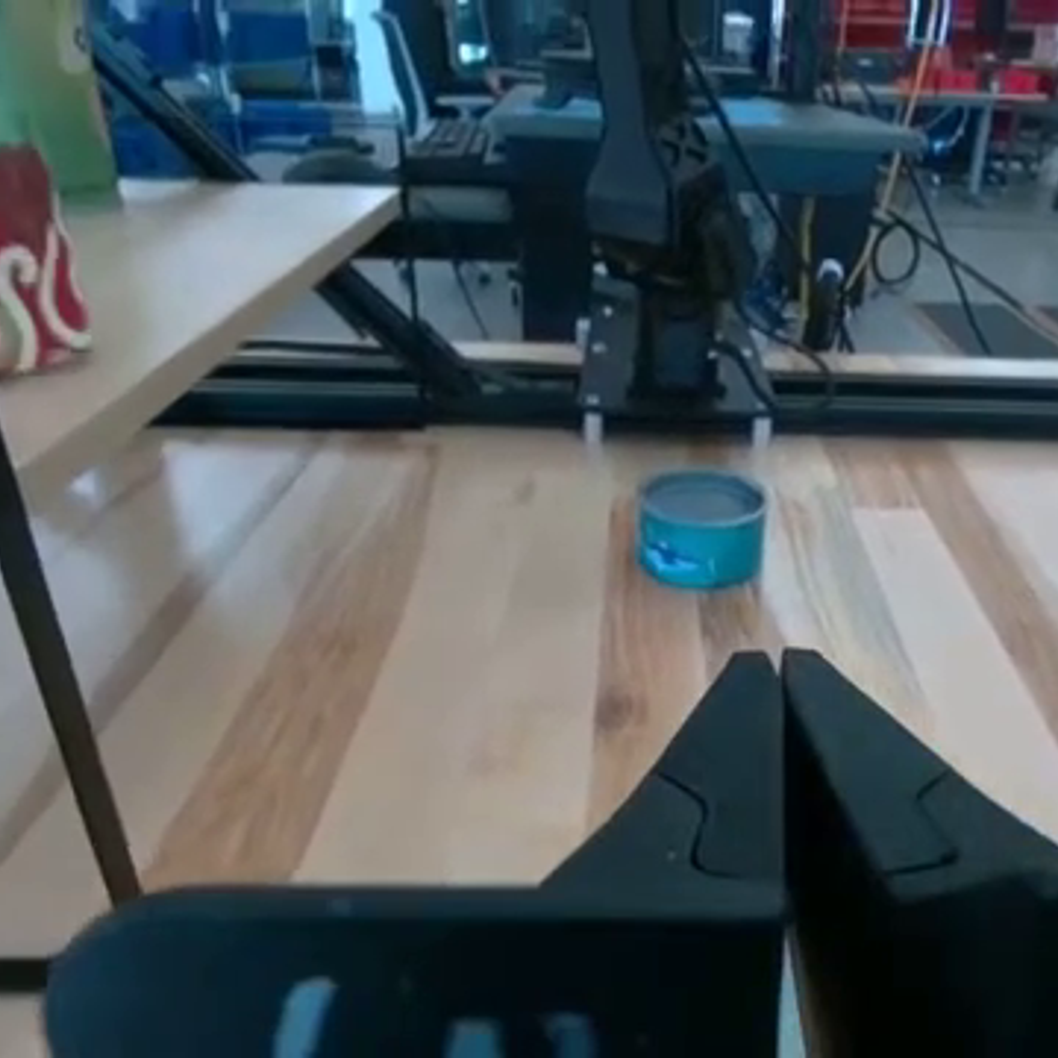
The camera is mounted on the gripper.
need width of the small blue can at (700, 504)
60 mm
